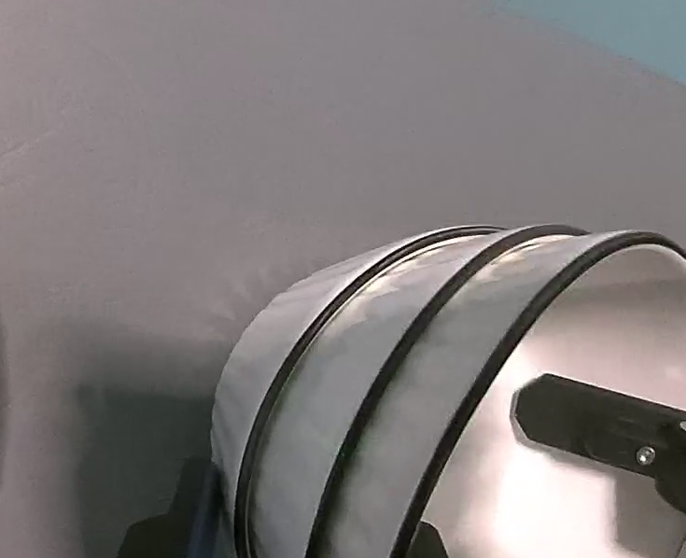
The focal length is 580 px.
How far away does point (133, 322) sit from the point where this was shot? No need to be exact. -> That's 14 centimetres.
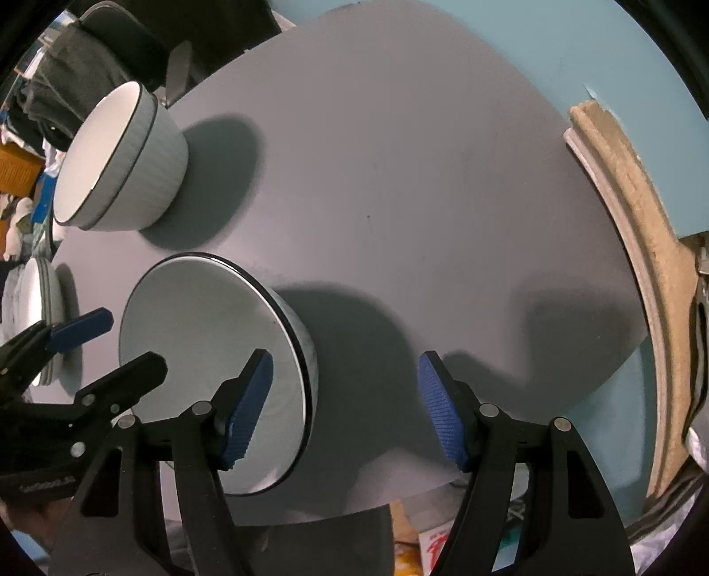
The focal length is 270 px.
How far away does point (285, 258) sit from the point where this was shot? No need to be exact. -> That's 16 centimetres.
